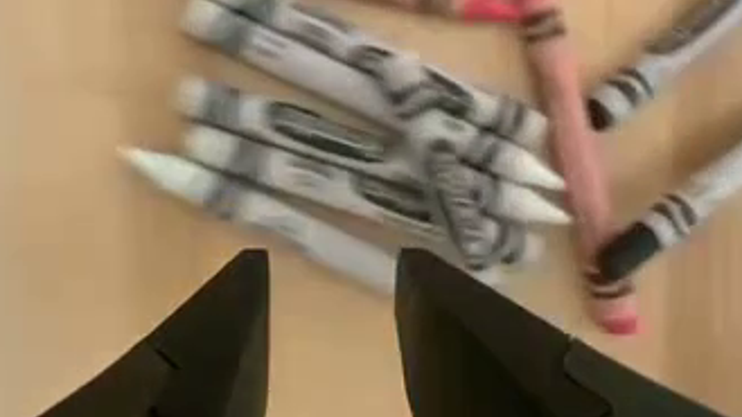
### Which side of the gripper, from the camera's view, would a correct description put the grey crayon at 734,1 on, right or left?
right

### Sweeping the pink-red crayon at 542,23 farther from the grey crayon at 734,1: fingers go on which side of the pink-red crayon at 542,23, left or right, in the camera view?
right

